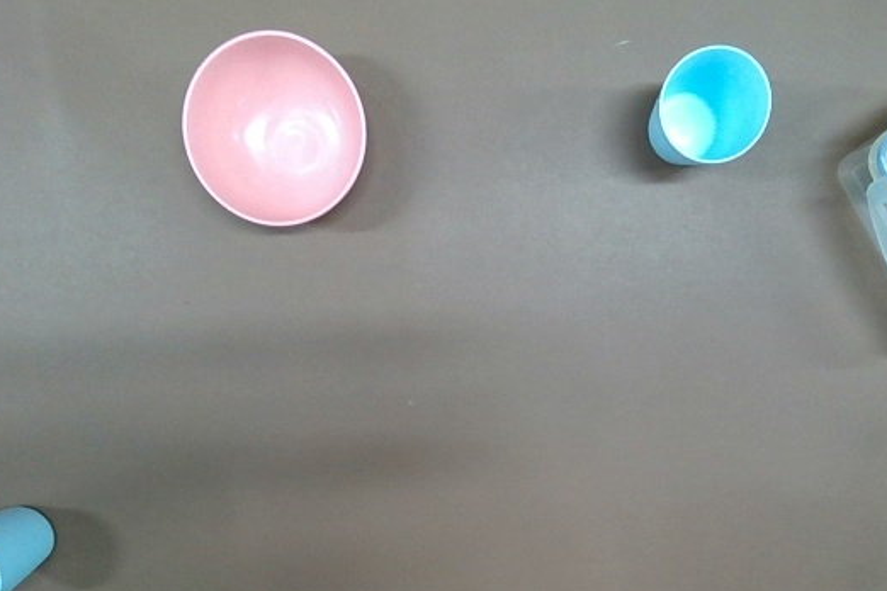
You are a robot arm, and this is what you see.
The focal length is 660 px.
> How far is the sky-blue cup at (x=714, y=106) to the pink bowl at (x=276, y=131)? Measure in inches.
~13.4 in
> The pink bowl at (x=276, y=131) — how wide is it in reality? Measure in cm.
~13.3 cm
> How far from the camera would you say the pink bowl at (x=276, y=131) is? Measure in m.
~0.510 m
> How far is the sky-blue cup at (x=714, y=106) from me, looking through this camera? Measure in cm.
~50.6 cm
